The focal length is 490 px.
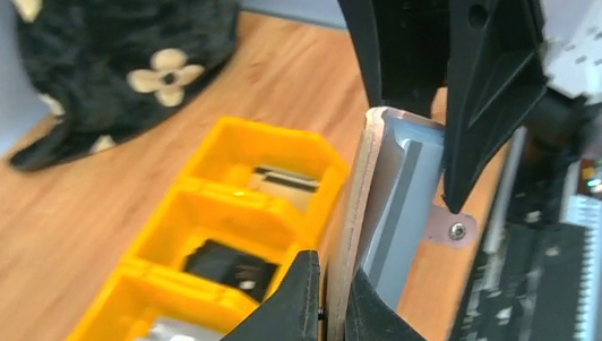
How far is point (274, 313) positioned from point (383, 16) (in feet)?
0.55

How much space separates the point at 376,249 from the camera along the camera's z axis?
183 millimetres

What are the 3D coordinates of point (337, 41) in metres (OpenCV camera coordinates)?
(0.068, -0.230, 0.890)

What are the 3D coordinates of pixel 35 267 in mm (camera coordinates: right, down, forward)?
(-334, 124, 632)

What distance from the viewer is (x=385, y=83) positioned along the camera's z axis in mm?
227

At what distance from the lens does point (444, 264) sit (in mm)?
572

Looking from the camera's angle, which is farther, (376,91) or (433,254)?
(433,254)

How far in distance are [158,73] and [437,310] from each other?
1.672 feet

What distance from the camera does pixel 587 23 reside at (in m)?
0.50

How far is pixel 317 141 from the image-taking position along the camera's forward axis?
62.5cm

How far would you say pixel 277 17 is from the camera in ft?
3.34

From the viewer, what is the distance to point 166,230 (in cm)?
58.6

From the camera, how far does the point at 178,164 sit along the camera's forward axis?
2.385 ft

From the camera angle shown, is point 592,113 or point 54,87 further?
point 54,87

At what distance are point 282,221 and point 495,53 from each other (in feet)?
1.24

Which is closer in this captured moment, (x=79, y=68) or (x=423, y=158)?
(x=423, y=158)

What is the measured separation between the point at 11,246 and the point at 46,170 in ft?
0.43

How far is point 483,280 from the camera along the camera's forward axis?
1.810 ft

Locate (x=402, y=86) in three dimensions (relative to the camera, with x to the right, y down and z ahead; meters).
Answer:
(0.049, -0.040, 0.236)

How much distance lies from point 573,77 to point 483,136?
382 mm

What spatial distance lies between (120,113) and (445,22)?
61.1 cm

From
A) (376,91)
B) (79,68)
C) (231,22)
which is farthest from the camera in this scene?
(231,22)

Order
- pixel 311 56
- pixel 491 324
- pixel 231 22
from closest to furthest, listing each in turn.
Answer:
pixel 491 324, pixel 231 22, pixel 311 56
